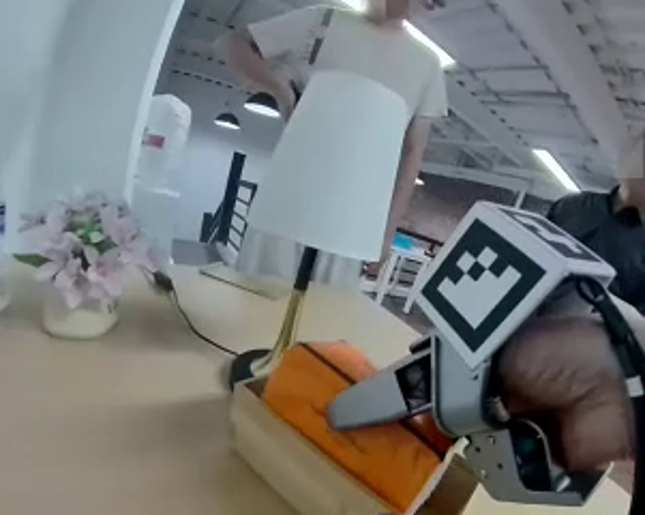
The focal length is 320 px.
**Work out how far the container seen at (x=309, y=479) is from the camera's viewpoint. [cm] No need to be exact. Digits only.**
20

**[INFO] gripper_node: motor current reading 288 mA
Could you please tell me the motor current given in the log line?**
The motor current reading is 288 mA.

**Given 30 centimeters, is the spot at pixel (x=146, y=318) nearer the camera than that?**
No

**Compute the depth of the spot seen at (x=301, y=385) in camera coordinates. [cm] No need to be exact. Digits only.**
23

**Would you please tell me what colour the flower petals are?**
Pale pink

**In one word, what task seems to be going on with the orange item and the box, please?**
Packing

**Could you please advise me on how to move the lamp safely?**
Hold its stem and mind the cord

